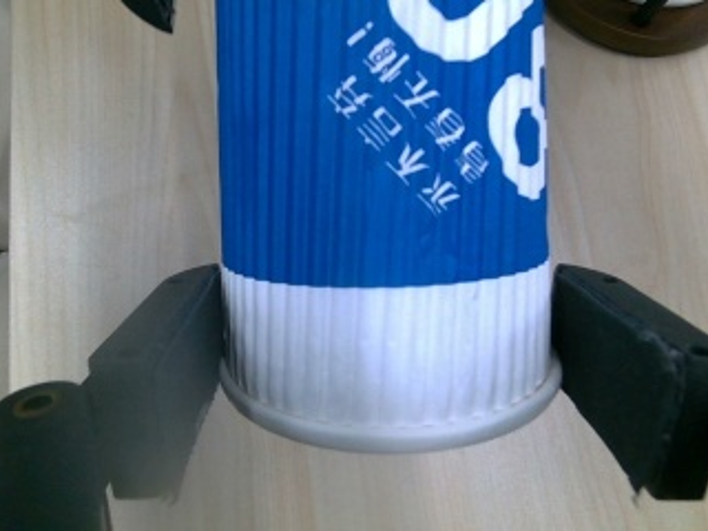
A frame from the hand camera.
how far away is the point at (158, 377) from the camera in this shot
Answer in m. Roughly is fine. It's roughly 0.06 m from the lens.
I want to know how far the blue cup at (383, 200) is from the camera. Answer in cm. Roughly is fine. Somewhere near 7 cm.
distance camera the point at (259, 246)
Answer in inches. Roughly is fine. The point at (259, 246) sits about 3 in away.
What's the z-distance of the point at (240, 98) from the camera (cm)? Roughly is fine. Maybe 7 cm.
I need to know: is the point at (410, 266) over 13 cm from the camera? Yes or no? no
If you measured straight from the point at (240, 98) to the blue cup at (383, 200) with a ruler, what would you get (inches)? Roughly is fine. Looks like 1 in.
